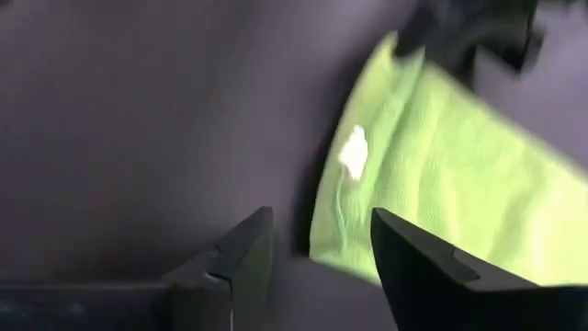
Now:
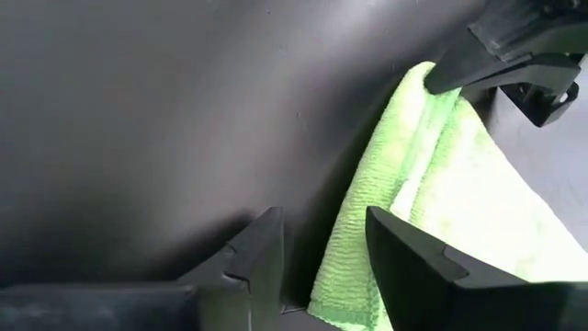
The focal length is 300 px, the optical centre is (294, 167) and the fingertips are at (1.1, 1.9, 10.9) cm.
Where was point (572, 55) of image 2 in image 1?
[523, 3]
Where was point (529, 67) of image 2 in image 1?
[481, 20]
